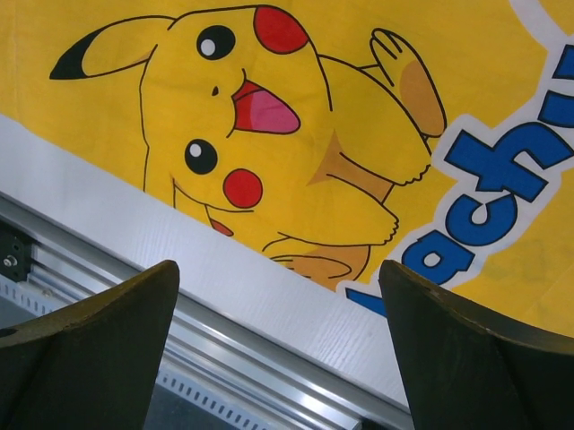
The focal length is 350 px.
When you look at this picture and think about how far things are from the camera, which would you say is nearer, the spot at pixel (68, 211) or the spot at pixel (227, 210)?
spot at pixel (227, 210)
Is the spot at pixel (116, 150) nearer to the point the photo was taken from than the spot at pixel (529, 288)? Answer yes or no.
no
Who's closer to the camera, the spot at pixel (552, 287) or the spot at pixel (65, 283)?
spot at pixel (552, 287)
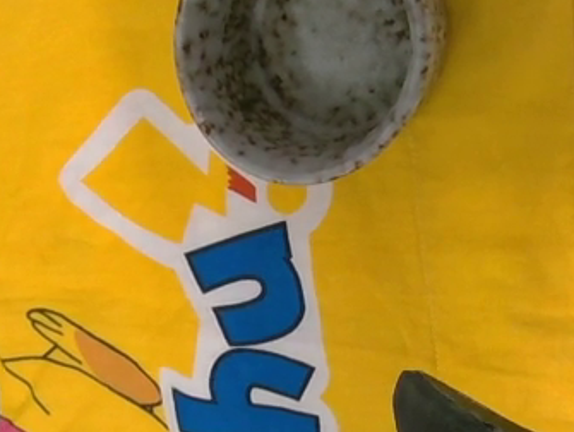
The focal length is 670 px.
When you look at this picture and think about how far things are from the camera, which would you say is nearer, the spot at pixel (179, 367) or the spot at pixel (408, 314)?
spot at pixel (408, 314)
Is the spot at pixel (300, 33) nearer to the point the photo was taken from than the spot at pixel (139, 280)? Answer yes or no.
yes
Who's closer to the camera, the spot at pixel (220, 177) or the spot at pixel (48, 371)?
spot at pixel (220, 177)
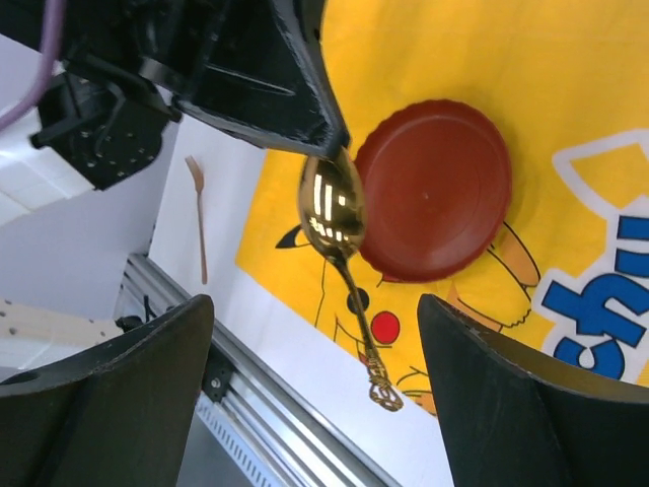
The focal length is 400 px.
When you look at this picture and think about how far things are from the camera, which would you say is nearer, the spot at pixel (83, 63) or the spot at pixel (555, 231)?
spot at pixel (83, 63)
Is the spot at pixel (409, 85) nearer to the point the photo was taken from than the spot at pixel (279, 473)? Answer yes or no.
yes
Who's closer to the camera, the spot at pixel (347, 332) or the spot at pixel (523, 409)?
spot at pixel (523, 409)
